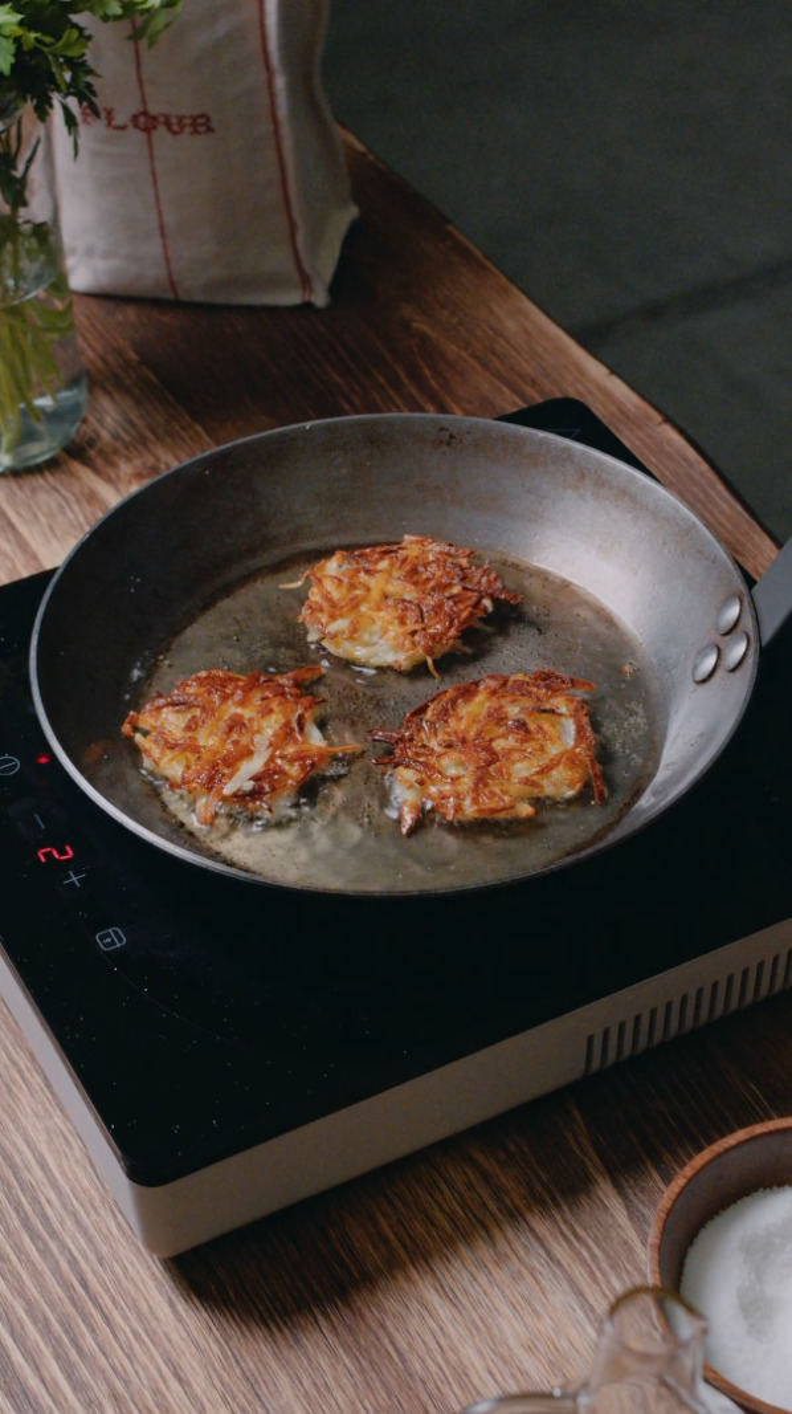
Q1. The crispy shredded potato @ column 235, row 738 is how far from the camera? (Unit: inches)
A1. 33.6 in

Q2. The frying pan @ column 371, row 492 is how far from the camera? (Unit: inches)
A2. 38.0 in

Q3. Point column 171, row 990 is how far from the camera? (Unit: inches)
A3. 30.6 in

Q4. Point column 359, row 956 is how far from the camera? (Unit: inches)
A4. 30.9 in

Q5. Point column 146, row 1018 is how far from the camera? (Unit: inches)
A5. 30.2 in

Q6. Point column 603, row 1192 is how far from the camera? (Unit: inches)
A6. 30.4 in

